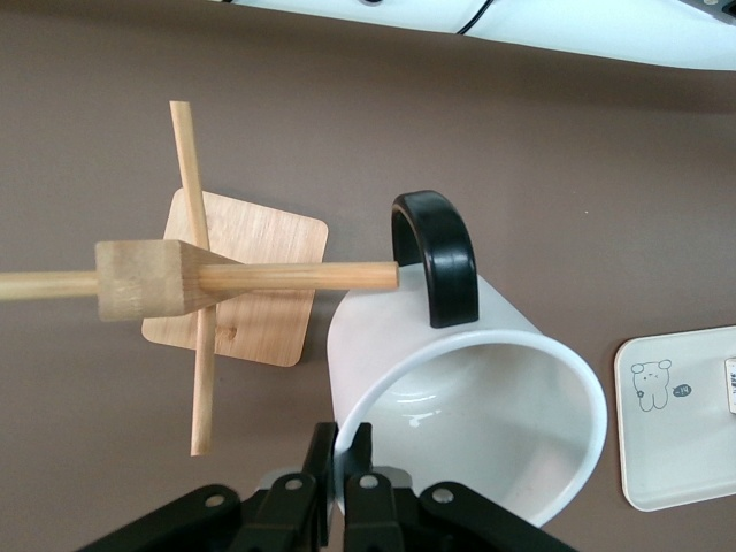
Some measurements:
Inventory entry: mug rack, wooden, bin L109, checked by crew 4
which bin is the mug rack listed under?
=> bin L109
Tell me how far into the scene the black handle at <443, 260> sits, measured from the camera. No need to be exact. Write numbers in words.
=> fourteen centimetres
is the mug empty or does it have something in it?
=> looks empty
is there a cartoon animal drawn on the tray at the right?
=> yes, there is
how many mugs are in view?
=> There is one mug.
